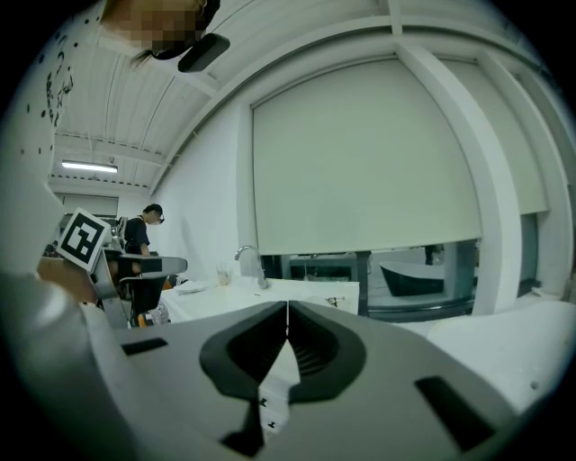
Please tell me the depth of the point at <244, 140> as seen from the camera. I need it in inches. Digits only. 42.0
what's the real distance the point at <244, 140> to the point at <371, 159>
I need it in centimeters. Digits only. 105.0
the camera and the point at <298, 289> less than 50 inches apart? Yes.
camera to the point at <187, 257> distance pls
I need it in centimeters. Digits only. 137.9
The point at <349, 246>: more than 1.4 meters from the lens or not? No.
